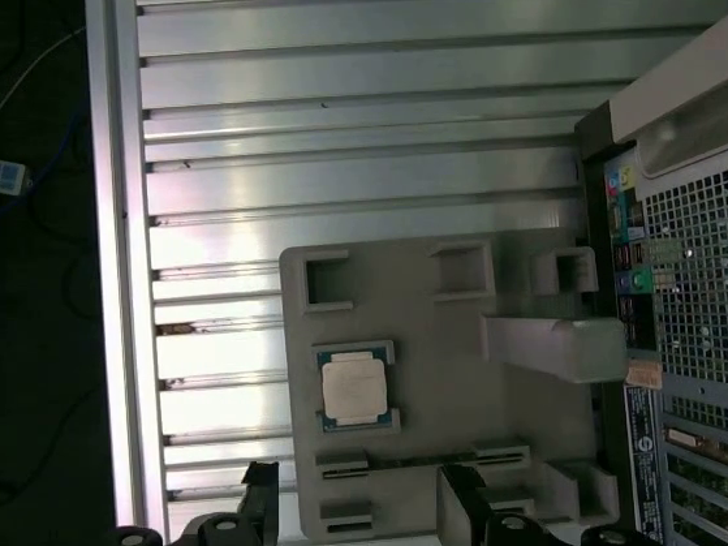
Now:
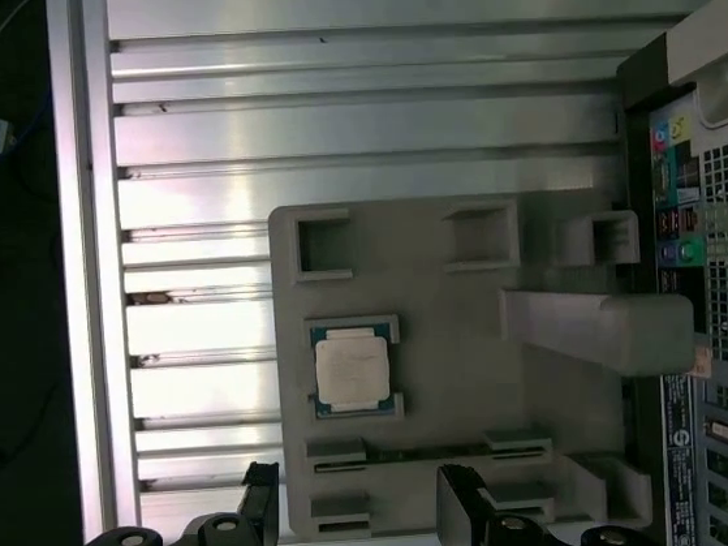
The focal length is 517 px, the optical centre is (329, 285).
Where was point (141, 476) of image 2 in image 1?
[168, 487]
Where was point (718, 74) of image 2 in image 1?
[653, 134]
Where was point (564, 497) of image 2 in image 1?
[543, 498]
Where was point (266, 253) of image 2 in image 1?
[277, 288]
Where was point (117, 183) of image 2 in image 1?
[149, 229]
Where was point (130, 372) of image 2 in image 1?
[159, 393]
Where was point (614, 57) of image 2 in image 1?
[572, 116]
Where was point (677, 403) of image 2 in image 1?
[640, 413]
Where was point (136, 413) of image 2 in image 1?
[164, 431]
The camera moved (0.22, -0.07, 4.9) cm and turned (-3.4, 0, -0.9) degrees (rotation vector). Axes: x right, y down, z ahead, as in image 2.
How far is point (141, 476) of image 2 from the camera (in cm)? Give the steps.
Same point in image 1: (168, 487)
Lens distortion: small
With the camera's turn undone = (168, 487) rotated by (3.4, 0, 0.9) degrees = (169, 450)
Parallax in x = 169 − 141 = 28 px
Pixels from centre = 169 − 329 = -160 px
Depth = (focal length × move right − pixels from centre × move ahead) / parallax = (517 × 0.22 − (-160) × 4.9) / 28 = (113.74 − (-784)) / 28 = 897.74 / 28 = 32.1 cm
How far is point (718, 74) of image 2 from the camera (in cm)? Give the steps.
Same point in image 1: (653, 134)
Lens distortion: small
With the camera's turn undone = (653, 134) rotated by (3.4, 0, 0.9) degrees = (662, 105)
Parallax in x = 662 − 718 = -56 px
Pixels from centre = 662 − 329 = 333 px
Depth = (focal length × move right − pixels from centre × move ahead) / parallax = (517 × 0.22 − 333 × 4.9) / (-56) = (113.74 − 1631.7) / (-56) = -1517.96 / (-56) = 27.1 cm
